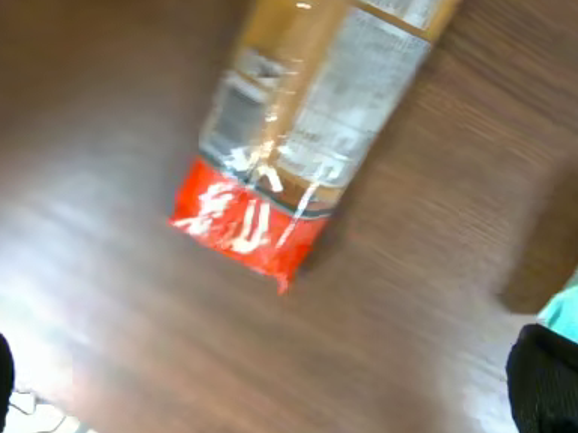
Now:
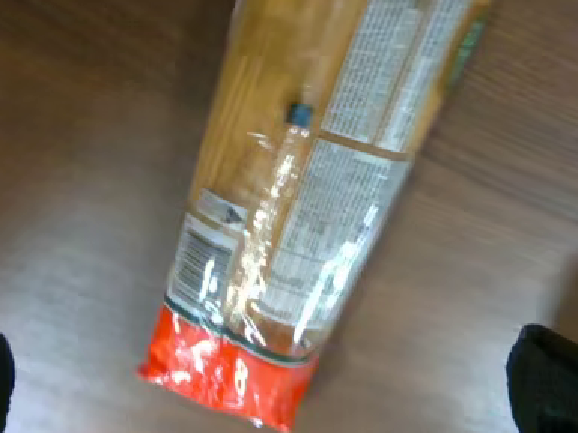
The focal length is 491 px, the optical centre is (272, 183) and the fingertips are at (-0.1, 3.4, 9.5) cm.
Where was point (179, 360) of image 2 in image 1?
[201, 205]
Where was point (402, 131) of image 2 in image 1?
[425, 10]
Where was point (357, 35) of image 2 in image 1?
out of view
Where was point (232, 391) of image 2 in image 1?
[242, 237]
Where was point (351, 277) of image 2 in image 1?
[363, 146]
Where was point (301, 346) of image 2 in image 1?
[313, 201]
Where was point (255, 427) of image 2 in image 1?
[257, 281]
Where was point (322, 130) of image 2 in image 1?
out of view
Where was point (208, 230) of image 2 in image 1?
[244, 85]
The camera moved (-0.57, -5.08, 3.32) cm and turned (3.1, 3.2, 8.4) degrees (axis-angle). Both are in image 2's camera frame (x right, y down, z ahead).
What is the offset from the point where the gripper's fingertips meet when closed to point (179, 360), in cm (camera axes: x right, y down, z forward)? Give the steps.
Same point in image 1: (201, 205)
Lens distortion: small
Corrected for the turn = (201, 205) rotated by (-3.1, -3.2, -8.4) degrees = (178, 244)
Disparity in y = 244 - 360 = -116 px
Pixels from centre = 244 - 183 = 61 px
Depth = (focal length · move down - pixels from centre · move ahead) / disparity = (491 · (-5.08) - 61 · 3.32) / (-116) = (-2494.28 - 202.52) / (-116) = -2696.8 / (-116) = 23.2 cm
Right of the camera = (x - centre x) · depth / focal length = (179 - 272) · 23.2 / 491 = -4.4 cm
Down from the camera = (y - centre y) · depth / focal length = (360 - 183) · 23.2 / 491 = 8.4 cm
From the fingertips = (right, down, depth) - fingertips = (-4.4, 8.4, 23.2) - (-0.1, 3.4, 9.5) = (-4.3, 5.0, 13.7) cm
Between the fingers? no
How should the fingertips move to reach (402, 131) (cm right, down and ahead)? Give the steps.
Same point in image 1: (425, 10)
Lens distortion: small
Corrected for the turn = (425, 10) rotated by (-3.1, -3.2, -8.4) degrees = (369, 24)
Disparity in y = 24 - 131 = -107 px
Pixels from centre = 24 - 183 = -159 px
Depth = (focal length · move down - pixels from centre · move ahead) / disparity = (491 · (-5.08) - (-159) · 3.32) / (-107) = (-2494.28 - (-527.88)) / (-107) = -1966.4 / (-107) = 18.4 cm
Right of the camera = (x - centre x) · depth / focal length = (402 - 272) · 18.4 / 491 = 4.9 cm
Down from the camera = (y - centre y) · depth / focal length = (131 - 183) · 18.4 / 491 = -1.9 cm
From the fingertips = (right, down, depth) - fingertips = (4.9, -1.9, 18.4) - (-0.1, 3.4, 9.5) = (5.0, -5.3, 8.9) cm
Between the fingers? no
